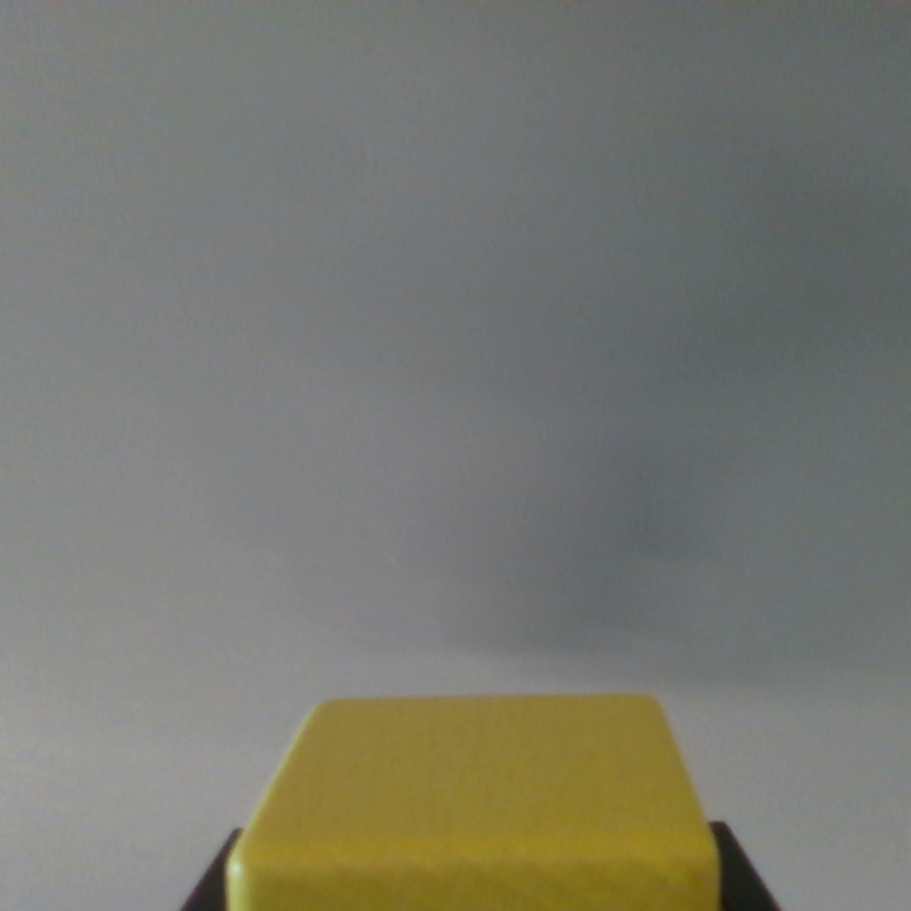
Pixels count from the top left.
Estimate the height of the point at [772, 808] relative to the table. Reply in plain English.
It's 0.0 inches up.
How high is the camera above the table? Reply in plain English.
The camera is at 7.7 inches.
